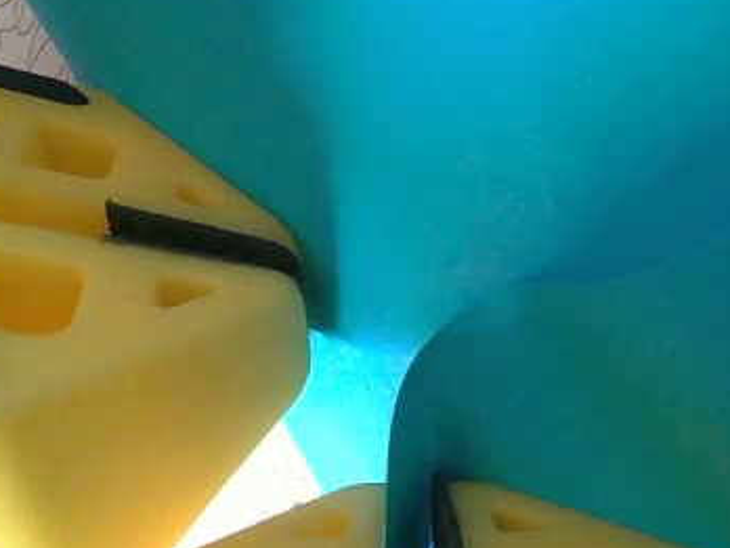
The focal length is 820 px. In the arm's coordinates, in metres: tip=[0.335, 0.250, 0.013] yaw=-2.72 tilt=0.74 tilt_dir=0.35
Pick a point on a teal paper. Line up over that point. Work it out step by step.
Teal paper: at (577, 11)
Going straight down, the gripper lands at: (423, 517)
Error right in the image: about 0.015 m
Error up in the image: about 0.058 m
Image right, in the arm's axes = (cos(yaw), sin(yaw)) = (cos(-2.72), sin(-2.72)) = (-0.912, -0.409)
Image up, in the arm's axes = (-sin(yaw), cos(yaw)) = (0.409, -0.912)
Move = error right * image right + error up * image up = 0.015 * (-0.912, -0.409) + 0.058 * (0.409, -0.912) = (0.010, -0.059) m
Target = tip + move = (0.335, 0.250) + (0.010, -0.059) = (0.345, 0.191) m
Distance to move = sqrt(0.010^2 + (-0.059)^2) = 0.060 m
Already lined up (within 0.02 m)? 0.060 >= 0.02, so no
